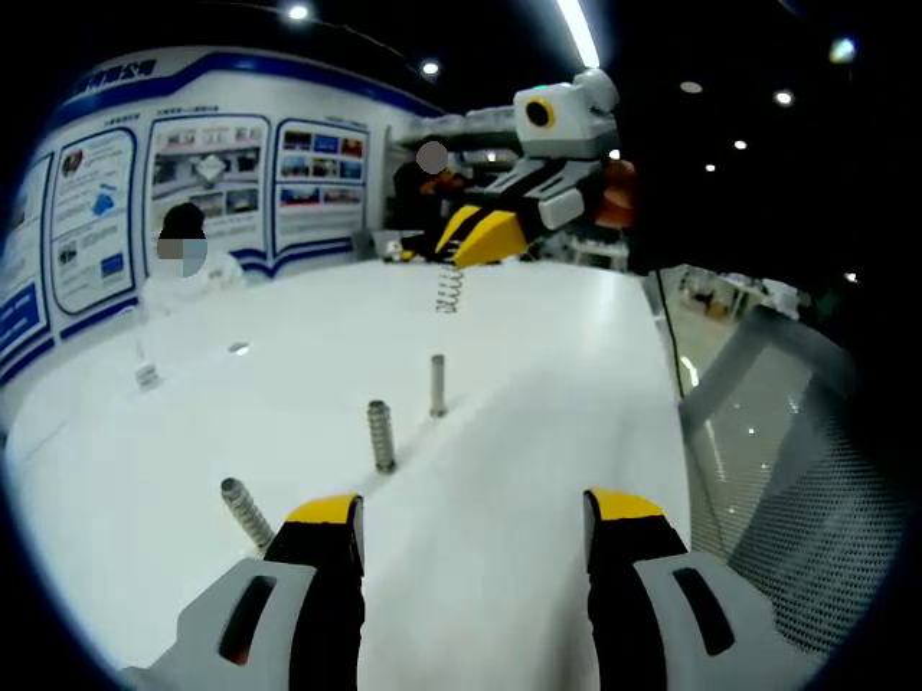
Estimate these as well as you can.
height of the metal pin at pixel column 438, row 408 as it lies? 0.055 metres.
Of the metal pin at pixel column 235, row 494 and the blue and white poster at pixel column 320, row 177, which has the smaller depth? The metal pin.
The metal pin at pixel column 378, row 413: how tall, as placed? 0.056 metres.
